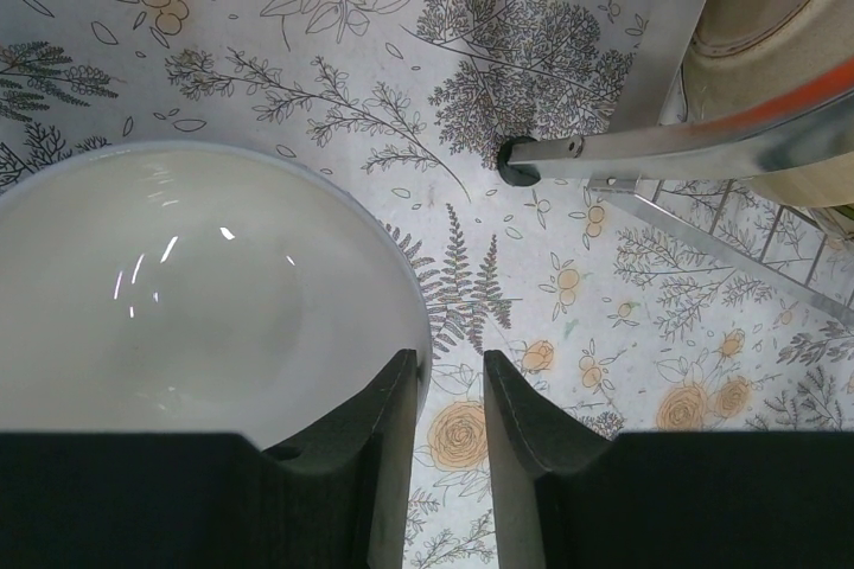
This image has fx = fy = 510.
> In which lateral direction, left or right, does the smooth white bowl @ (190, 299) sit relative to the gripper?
Left
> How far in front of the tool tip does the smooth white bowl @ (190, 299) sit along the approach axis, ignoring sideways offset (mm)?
27mm
